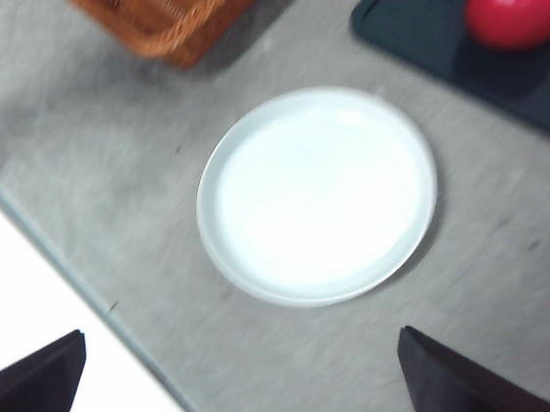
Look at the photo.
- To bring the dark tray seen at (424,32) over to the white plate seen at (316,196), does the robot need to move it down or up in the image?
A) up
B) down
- B)
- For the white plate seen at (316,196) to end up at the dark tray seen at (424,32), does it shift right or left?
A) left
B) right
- B)
